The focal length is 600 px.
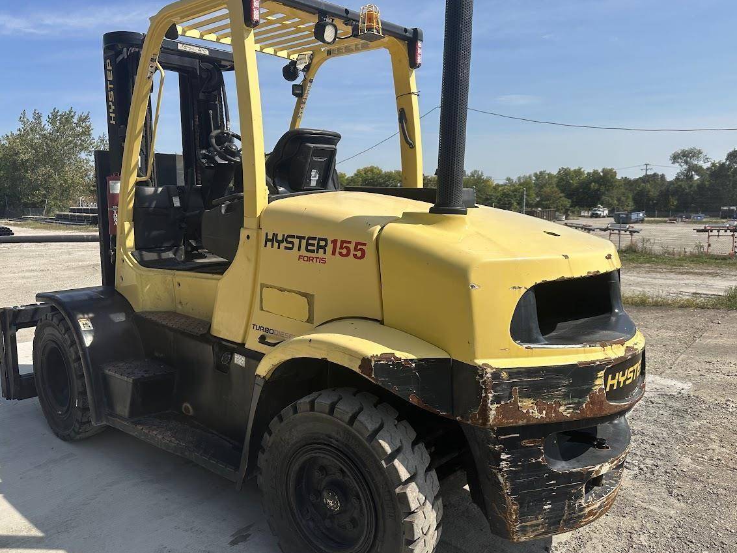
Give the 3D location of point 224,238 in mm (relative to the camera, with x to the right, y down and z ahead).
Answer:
(-915, -244, 3809)

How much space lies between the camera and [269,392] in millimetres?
3225

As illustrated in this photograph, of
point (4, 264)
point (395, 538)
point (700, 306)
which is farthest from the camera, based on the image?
point (4, 264)

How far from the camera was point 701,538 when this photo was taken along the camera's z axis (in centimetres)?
336

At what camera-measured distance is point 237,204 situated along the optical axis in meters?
3.69

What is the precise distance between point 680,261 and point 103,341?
61.5 feet

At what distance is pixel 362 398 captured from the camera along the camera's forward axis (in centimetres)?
273

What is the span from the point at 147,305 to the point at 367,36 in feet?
8.47

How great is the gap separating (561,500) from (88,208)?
5479cm

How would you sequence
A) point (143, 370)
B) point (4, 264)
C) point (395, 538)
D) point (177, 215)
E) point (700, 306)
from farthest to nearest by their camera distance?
point (4, 264)
point (700, 306)
point (177, 215)
point (143, 370)
point (395, 538)

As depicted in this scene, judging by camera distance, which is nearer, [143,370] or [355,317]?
[355,317]

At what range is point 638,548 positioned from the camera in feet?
10.7

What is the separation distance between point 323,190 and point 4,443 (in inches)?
130

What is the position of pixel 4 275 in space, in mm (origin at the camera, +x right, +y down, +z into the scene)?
(-8713, -16, 14429)

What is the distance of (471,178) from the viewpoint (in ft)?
185

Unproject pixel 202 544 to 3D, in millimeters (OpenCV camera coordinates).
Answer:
(-916, 1478, 3321)

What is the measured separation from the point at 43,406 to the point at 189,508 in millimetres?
2077

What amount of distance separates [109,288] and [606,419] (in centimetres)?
390

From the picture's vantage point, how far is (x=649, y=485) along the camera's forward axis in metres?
3.99

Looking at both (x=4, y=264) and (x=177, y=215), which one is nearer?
(x=177, y=215)

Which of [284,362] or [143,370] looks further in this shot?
[143,370]

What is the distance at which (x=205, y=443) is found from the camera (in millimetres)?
3682

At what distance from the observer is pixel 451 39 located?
2.63m
